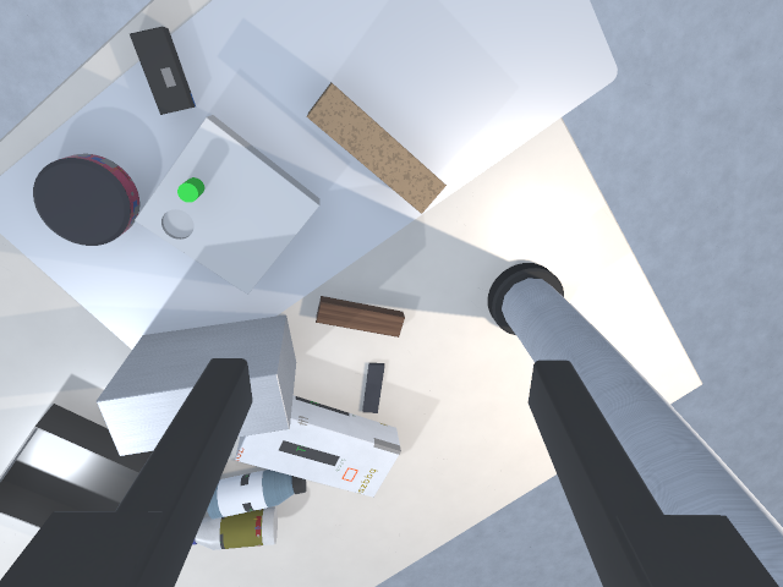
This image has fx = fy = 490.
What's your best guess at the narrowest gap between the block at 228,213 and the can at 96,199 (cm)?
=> 0.4
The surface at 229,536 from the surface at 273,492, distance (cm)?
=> 9.3
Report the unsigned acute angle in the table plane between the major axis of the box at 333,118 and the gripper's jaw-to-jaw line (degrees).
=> 40
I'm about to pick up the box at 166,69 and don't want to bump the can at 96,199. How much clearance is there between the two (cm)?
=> 7.0
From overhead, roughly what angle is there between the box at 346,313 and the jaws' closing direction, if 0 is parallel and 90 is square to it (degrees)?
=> 15
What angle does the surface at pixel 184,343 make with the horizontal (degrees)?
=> 90
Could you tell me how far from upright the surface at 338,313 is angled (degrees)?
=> 90
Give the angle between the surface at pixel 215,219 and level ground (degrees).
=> 0
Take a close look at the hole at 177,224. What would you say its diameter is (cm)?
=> 3.1
